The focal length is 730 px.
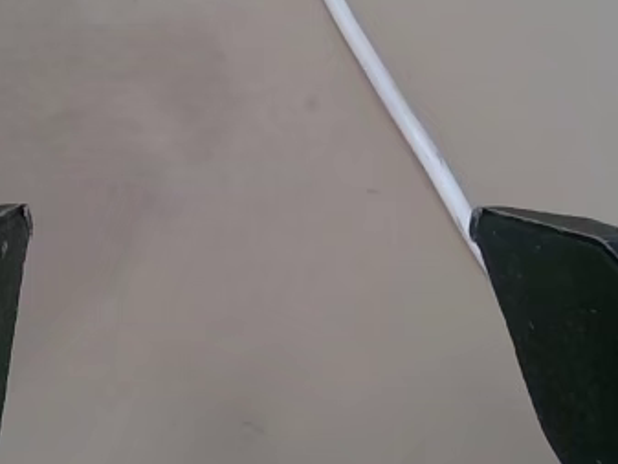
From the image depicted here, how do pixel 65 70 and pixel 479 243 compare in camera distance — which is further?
pixel 65 70

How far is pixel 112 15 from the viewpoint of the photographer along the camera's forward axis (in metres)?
0.223

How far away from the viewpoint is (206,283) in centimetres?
20.3

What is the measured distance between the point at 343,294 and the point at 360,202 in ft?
0.104

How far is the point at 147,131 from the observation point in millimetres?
213

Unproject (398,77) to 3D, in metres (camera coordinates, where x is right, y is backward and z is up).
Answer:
(0.030, -0.244, 0.051)

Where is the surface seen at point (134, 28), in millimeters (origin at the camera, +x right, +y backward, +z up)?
(-56, -224, 66)

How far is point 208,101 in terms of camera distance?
0.738 feet

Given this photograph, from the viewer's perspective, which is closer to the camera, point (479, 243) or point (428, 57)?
point (479, 243)

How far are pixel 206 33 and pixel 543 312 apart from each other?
0.563 ft

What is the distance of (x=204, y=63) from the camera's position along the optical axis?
230 mm

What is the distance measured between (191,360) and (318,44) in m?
0.119

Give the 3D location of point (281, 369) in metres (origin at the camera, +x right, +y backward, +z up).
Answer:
(-0.008, -0.200, -0.037)

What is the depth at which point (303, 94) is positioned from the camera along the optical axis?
240mm

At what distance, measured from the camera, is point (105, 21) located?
0.727 feet

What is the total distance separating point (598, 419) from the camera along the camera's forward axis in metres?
0.084

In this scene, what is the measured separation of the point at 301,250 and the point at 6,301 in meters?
0.133

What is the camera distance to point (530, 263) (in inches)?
3.74

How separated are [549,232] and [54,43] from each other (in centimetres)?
17.3

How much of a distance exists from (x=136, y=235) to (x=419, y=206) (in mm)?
92

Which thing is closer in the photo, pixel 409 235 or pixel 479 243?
pixel 479 243
